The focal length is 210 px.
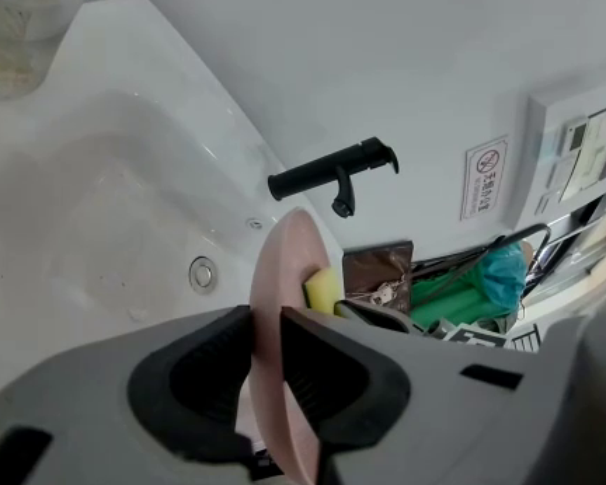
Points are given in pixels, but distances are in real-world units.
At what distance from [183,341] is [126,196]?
23.4cm

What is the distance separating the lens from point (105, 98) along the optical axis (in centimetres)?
10.9

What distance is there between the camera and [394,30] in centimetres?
20.5

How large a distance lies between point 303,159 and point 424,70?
26.3 cm

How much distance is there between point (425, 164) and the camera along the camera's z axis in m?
0.415

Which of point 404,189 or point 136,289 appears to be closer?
point 136,289

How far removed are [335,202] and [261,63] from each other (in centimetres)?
23.2

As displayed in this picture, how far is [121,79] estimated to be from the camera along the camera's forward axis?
11.3 cm

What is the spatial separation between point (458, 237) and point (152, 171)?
82.7 cm

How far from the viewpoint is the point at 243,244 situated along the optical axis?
0.359m

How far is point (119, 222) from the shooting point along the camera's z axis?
0.192 meters

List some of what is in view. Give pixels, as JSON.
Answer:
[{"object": "plate", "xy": [270, 296]}]

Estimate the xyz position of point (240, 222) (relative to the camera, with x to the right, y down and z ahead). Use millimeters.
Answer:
(-96, -30, 317)

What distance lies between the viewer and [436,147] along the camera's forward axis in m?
0.381

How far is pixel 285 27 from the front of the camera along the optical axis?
0.197 meters

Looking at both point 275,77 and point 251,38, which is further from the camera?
point 275,77

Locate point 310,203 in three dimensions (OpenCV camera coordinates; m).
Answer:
(0.019, -0.086, 0.474)

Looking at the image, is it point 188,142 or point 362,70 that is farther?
point 362,70
